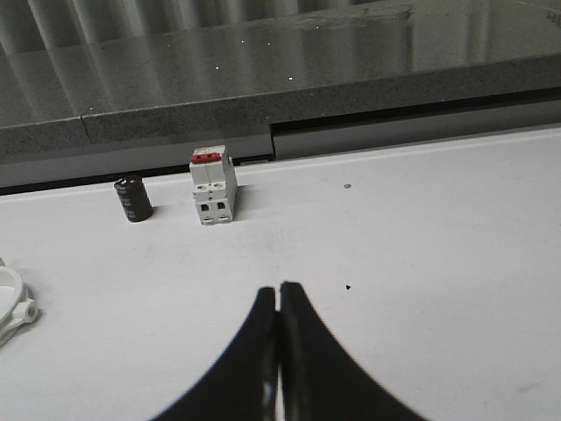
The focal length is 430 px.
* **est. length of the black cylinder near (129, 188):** 5.2 cm
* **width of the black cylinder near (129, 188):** 2.7 cm
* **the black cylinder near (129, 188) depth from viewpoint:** 47.0 cm
